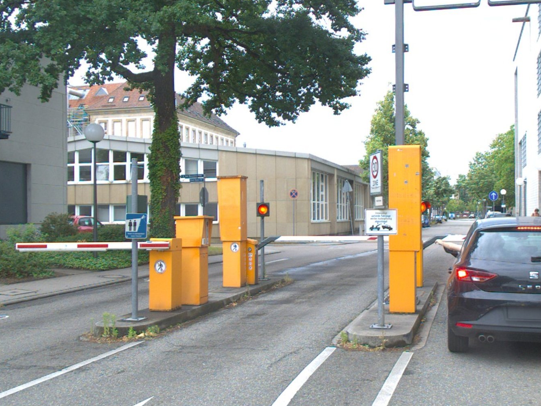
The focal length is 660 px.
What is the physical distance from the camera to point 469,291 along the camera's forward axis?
661cm

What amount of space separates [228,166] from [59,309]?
29292 mm

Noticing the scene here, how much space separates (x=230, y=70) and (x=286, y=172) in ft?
35.2

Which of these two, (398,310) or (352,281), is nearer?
(398,310)

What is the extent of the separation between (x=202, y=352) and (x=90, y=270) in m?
11.5

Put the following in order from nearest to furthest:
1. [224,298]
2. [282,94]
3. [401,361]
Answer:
[401,361] < [224,298] < [282,94]

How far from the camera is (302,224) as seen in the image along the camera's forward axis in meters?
38.9

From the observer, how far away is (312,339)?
25.5ft

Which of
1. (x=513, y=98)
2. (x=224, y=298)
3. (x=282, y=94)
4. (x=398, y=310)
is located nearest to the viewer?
(x=398, y=310)

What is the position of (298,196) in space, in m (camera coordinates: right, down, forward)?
(1.66, -0.40, 38.47)

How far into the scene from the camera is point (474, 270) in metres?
6.55

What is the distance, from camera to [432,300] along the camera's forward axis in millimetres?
10887

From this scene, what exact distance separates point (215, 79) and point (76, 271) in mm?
10003

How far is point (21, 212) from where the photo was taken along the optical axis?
25.8m

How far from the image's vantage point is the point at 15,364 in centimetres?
716

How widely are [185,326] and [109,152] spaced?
1384 inches

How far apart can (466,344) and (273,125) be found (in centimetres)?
2104

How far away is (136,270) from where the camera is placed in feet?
61.6

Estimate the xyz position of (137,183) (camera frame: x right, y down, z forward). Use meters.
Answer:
(-8.35, -1.16, 42.08)

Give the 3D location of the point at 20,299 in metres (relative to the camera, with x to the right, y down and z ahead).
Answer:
(-4.73, 1.75, 12.81)

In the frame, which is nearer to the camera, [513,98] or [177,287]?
[177,287]

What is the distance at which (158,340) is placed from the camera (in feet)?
26.8

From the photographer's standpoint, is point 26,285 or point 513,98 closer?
point 26,285
